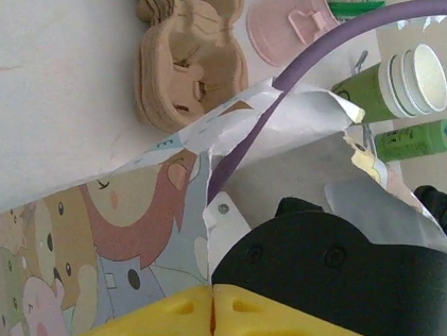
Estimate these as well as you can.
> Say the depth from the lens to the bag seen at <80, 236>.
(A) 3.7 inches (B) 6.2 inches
B
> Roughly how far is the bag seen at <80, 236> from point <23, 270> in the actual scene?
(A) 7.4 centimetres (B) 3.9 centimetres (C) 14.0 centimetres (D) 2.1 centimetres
A
